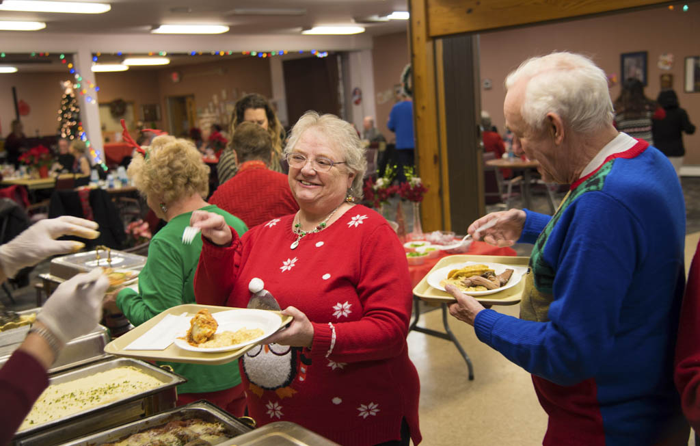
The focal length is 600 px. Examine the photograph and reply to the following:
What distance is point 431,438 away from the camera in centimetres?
282

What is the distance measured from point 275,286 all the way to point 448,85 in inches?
149

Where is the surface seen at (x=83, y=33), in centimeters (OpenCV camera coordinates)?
(-433, -308, 971)

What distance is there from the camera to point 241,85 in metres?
15.4

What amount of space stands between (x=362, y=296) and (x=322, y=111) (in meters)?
12.2

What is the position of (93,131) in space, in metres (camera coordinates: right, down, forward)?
(-4.26, -1.52, 9.95)

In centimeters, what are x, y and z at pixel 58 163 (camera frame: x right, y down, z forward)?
(-425, -87, 872)

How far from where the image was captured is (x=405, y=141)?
29.3 ft

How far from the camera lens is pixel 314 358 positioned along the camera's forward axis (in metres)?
1.51

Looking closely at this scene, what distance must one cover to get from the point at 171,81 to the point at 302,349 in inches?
683

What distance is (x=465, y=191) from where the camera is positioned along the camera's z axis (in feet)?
16.3

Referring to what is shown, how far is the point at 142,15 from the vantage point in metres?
8.41

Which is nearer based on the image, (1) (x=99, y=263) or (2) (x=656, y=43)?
(1) (x=99, y=263)

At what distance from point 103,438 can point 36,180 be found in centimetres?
791

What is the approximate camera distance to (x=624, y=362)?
3.92ft

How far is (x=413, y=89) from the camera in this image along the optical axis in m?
4.48

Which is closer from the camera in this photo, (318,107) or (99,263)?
(99,263)

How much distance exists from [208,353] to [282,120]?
530 inches

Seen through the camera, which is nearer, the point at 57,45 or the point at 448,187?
the point at 448,187

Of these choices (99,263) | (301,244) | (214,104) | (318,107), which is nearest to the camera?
(301,244)

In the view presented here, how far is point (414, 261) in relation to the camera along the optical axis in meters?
2.91

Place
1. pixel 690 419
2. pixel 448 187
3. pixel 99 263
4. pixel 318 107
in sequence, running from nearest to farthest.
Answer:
pixel 690 419, pixel 99 263, pixel 448 187, pixel 318 107

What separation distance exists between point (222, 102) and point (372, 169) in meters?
7.98
